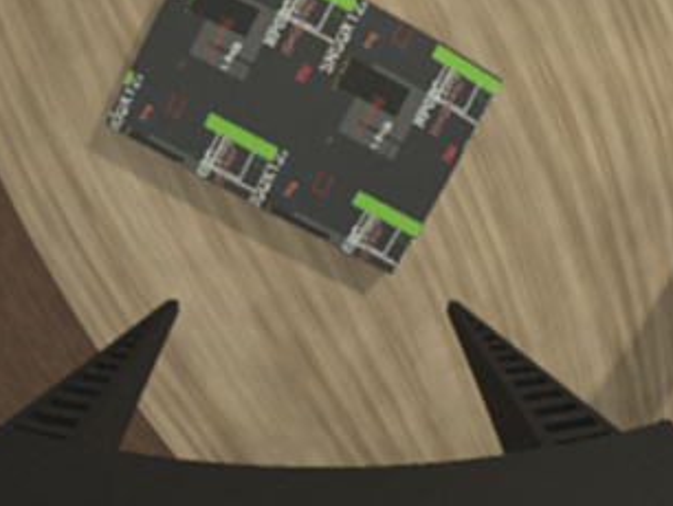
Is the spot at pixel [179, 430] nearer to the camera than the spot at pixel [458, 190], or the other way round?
The spot at pixel [458, 190]

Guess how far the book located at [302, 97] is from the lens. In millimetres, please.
240 mm

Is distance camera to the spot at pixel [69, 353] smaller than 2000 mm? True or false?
True

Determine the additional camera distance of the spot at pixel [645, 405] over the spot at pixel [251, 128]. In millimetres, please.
94 mm

